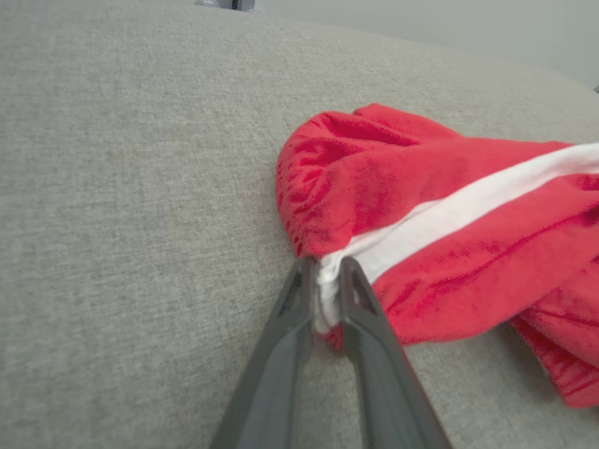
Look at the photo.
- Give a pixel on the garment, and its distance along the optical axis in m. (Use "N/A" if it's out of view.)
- <505, 268>, 0.101 m
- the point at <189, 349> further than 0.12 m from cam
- no
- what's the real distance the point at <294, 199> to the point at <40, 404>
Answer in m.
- 0.088 m
